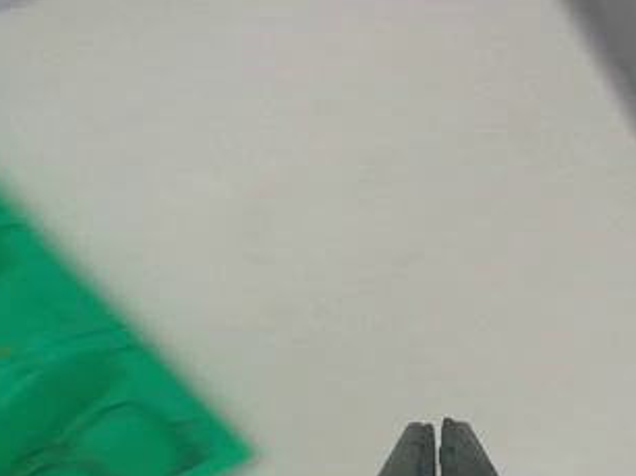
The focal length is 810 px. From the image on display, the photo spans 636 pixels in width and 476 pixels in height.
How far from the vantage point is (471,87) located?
2.019 feet

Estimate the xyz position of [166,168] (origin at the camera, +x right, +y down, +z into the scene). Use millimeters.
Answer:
(-107, -48, 621)

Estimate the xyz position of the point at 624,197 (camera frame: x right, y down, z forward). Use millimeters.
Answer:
(217, -30, 557)

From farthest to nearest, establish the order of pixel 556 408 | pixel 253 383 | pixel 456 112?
pixel 456 112 → pixel 253 383 → pixel 556 408

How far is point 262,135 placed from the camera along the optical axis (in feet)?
2.040

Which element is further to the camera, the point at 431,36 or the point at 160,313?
the point at 431,36

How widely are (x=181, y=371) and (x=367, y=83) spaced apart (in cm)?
25.5

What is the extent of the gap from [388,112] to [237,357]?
213 mm

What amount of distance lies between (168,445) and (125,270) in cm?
13.3

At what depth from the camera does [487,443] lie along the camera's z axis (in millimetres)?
497

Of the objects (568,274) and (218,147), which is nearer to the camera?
(568,274)

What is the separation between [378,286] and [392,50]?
7.71 inches

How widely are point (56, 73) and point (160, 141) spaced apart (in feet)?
0.350

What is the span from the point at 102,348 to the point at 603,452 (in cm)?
31.8

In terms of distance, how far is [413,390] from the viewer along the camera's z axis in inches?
20.48

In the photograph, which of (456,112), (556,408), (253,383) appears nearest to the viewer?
(556,408)

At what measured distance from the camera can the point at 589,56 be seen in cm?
61.4

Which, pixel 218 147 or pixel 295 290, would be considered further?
pixel 218 147

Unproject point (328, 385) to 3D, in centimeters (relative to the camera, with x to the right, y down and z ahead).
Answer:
(0.7, 9.8, 53.0)

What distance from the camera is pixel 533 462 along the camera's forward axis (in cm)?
48.7

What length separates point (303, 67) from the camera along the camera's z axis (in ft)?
2.112

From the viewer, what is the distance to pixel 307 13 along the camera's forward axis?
66.7 centimetres

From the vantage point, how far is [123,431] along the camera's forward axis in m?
0.533
